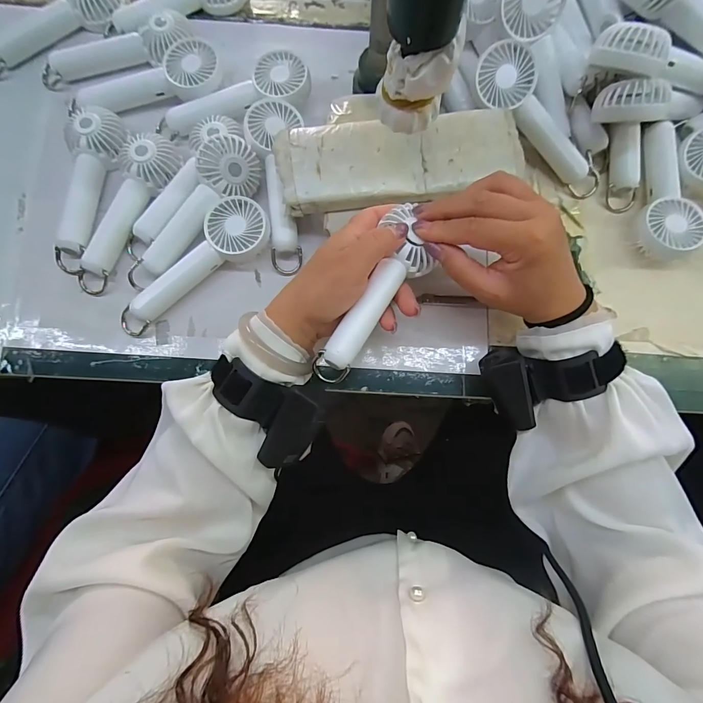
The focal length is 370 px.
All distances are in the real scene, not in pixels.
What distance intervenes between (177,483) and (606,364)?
34.0cm

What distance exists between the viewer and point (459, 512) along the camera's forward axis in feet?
1.669

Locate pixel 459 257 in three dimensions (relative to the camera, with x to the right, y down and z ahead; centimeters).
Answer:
(8.0, -6.9, 27.7)

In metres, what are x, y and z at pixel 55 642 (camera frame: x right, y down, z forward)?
(-0.167, 0.165, 0.212)

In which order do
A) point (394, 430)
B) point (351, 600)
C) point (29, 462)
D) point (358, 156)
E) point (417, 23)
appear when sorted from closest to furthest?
point (417, 23)
point (351, 600)
point (358, 156)
point (29, 462)
point (394, 430)

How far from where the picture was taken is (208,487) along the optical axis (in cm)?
28.5

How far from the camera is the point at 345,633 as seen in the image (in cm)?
22.2

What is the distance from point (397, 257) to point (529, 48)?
24.2 cm

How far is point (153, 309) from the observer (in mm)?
339

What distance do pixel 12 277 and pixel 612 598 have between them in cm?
57.1

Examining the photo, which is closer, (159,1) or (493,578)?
(493,578)

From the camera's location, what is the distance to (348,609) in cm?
23.6

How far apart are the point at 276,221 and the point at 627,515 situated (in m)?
0.383

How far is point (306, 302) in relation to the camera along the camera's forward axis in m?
0.272

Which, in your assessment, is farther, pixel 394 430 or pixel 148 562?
pixel 394 430

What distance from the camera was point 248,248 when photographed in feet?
1.118

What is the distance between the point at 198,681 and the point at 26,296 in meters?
0.362

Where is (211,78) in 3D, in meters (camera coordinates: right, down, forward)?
(-0.141, -0.275, 0.377)

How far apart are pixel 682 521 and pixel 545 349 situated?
17.4 centimetres

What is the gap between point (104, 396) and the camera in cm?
66.9

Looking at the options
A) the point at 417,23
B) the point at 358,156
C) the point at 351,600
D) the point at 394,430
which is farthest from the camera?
the point at 394,430

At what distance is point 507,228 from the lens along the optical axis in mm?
252

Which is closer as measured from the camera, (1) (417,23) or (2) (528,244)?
(1) (417,23)
